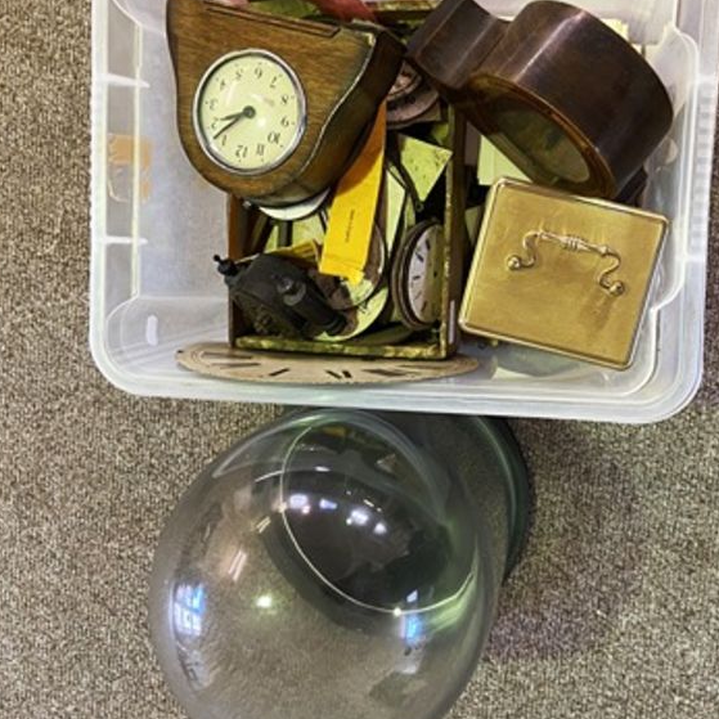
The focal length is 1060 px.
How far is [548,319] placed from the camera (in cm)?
72

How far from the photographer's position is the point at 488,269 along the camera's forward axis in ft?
2.38

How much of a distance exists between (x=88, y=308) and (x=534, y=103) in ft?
1.69

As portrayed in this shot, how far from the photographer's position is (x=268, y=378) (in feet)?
2.45

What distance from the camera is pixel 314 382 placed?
744 mm

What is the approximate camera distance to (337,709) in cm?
72

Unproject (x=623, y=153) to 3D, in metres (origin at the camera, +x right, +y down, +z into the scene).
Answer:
(0.18, -0.14, 0.70)

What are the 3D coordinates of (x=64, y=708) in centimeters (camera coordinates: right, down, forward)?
(-29, 34, 106)

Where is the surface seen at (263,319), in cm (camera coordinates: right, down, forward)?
(-8, -3, 84)

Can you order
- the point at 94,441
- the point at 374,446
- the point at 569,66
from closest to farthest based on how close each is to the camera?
the point at 569,66
the point at 374,446
the point at 94,441

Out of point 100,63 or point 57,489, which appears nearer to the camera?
point 100,63

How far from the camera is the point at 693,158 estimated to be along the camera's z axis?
2.41 feet

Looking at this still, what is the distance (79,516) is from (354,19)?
1.77 ft

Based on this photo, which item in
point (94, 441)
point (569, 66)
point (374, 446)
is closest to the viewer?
point (569, 66)

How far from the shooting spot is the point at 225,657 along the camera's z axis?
72 cm

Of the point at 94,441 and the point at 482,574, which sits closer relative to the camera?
the point at 482,574

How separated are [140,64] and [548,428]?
18.3 inches

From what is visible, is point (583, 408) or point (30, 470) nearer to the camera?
point (583, 408)

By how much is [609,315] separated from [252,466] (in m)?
0.28

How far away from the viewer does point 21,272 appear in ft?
3.39

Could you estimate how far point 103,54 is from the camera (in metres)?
0.82

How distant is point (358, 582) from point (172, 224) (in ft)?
1.15

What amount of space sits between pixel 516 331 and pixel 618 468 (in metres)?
0.26
